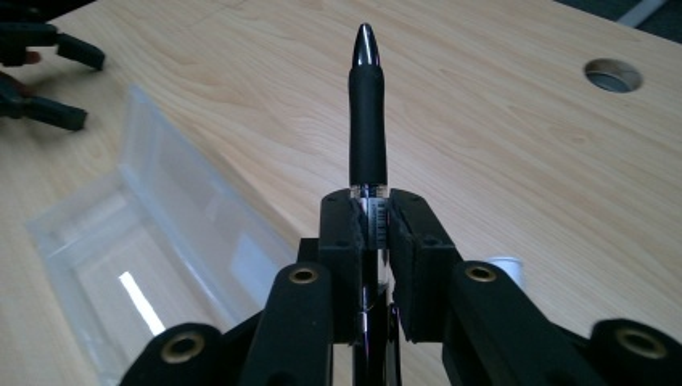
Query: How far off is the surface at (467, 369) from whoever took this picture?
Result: Its depth is about 65 millimeters.
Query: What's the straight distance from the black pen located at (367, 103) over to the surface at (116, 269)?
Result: I'd say 235 millimeters.
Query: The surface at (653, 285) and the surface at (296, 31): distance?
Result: About 387 millimeters.
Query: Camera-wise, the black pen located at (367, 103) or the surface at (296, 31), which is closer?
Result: The black pen located at (367, 103), I think.
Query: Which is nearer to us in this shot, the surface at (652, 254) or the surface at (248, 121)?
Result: The surface at (652, 254), I think.
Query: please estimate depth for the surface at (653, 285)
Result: The camera is 221 millimeters from the surface at (653, 285).
